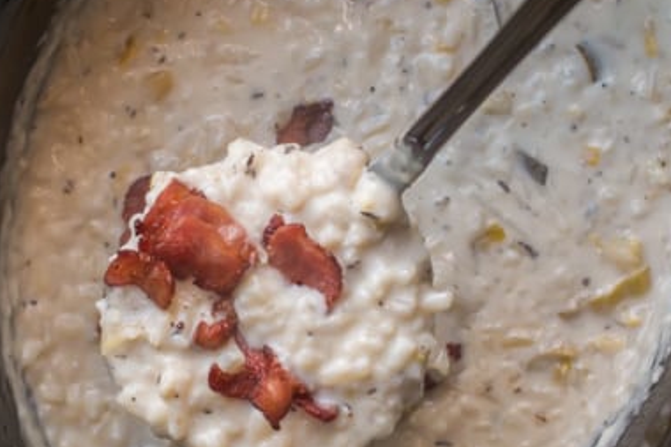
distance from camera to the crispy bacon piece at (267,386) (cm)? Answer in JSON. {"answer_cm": 48.7}
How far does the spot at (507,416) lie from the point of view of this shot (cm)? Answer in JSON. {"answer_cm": 54.3}
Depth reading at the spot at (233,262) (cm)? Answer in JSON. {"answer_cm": 49.1}
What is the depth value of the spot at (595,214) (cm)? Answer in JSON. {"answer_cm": 54.2}
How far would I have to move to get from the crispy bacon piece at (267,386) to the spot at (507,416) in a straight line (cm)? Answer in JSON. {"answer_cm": 8.7}
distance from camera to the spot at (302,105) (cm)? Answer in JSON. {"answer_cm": 55.5}
